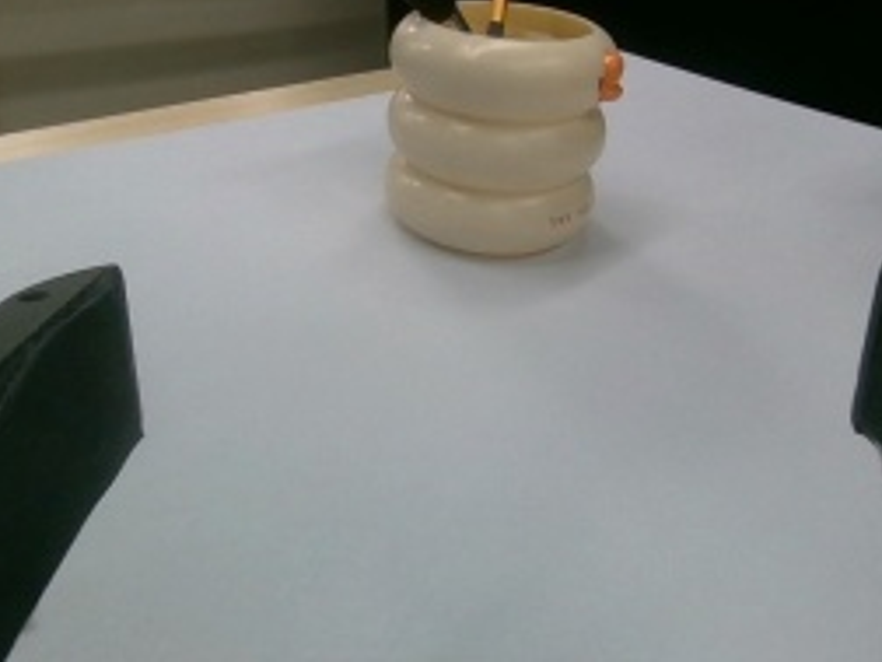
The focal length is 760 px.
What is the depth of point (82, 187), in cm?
38.5
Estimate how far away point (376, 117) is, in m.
0.506
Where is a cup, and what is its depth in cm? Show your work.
Position in the image: (495, 106)
Edge pixels: (500, 254), (506, 30)
Apparent size = √((506 - 500)² + (254 - 30)²) = 224 px
Physical size ≈ 9.7 cm
Depth = focal length × physical size / apparent size = 760 × 9.7 / 224 = 32.9 cm
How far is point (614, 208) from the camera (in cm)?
40.7
